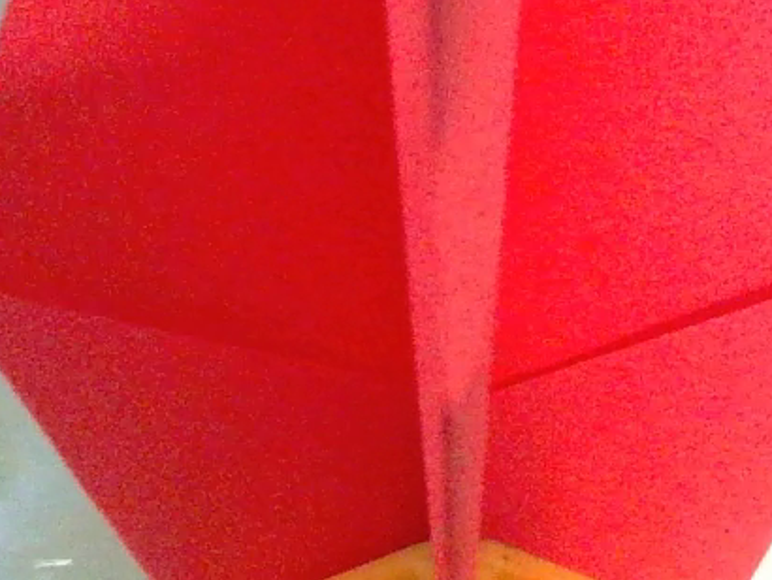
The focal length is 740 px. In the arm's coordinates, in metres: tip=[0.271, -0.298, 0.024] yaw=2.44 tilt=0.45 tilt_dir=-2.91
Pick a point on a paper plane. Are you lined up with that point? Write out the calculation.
Paper plane: pixel (225, 226)
Where the gripper would land: (438, 499)
Offset right in the image ≈ -0.027 m
Offset up in the image ≈ 0.040 m
Image right, in the arm's axes = (cos(yaw), sin(yaw)) = (cos(2.44), sin(2.44)) = (-0.764, 0.645)
Image up, in the arm's axes = (-sin(yaw), cos(yaw)) = (-0.645, -0.764)
Move = offset right · image right + offset up · image up = -0.027 · (-0.764, 0.645) + 0.040 · (-0.645, -0.764) = (-0.005, -0.048) m
Goal = tip + move = (0.271, -0.298) + (-0.005, -0.048) = (0.266, -0.346) m
Length of the move = √((-0.005)² + (-0.048)²) = 0.048 m
Lined up (within 0.02 m)? 0.048 ≥ 0.02, so no
